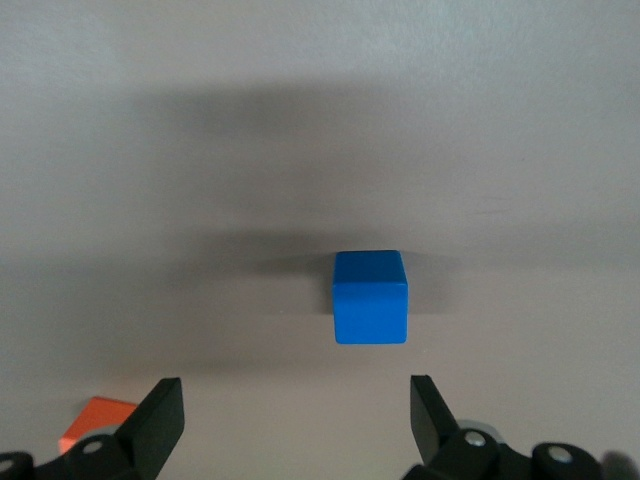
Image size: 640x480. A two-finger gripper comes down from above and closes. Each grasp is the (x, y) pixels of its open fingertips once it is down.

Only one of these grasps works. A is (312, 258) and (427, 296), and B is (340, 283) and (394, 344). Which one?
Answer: A

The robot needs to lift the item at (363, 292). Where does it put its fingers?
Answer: [[319, 292], [417, 292]]

